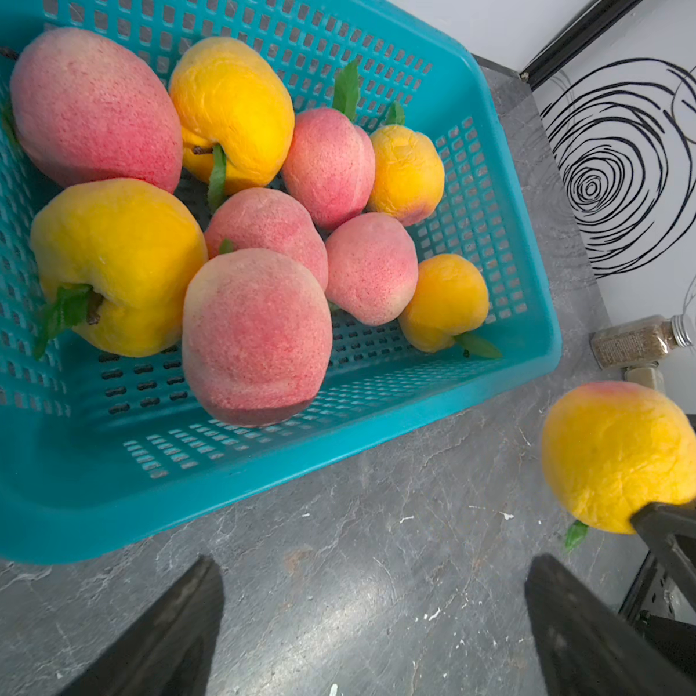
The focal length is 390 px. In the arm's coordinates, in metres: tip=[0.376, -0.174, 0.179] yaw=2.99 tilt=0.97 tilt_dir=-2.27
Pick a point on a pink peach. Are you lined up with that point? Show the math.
Pink peach: pixel (263, 218)
Where the gripper would land if lowered straight down: (194, 524)
Error right in the image ≈ 0.000 m
Error up in the image ≈ 0.155 m
Image right, in the arm's axes = (cos(yaw), sin(yaw)) = (cos(2.99), sin(2.99)) = (-0.989, 0.151)
Image up, in the arm's axes = (-sin(yaw), cos(yaw)) = (-0.151, -0.989)
Move = error right × image right + error up × image up = 0.000 × (-0.989, 0.151) + 0.155 × (-0.151, -0.989) = (-0.023, -0.153) m
New position = tip + move = (0.376, -0.174) + (-0.023, -0.153) = (0.353, -0.327) m
Distance to move = √((-0.023)² + (-0.153)²) = 0.155 m
Lined up (within 0.02 m)? 0.155 ≥ 0.02, so no
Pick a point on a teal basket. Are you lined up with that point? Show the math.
Teal basket: pixel (19, 453)
Where the gripper would land if lowered straight down: (194, 524)
Error right in the image ≈ -0.077 m
Error up in the image ≈ 0.029 m
Image right, in the arm's axes = (cos(yaw), sin(yaw)) = (cos(2.99), sin(2.99)) = (-0.989, 0.151)
Image up, in the arm's axes = (-sin(yaw), cos(yaw)) = (-0.151, -0.989)
Move = error right × image right + error up × image up = -0.077 × (-0.989, 0.151) + 0.029 × (-0.151, -0.989) = (0.072, -0.040) m
New position = tip + move = (0.376, -0.174) + (0.072, -0.040) = (0.448, -0.214) m
Distance to move = √(0.072² + (-0.040)²) = 0.082 m
Lined up (within 0.02 m)? 0.082 ≥ 0.02, so no
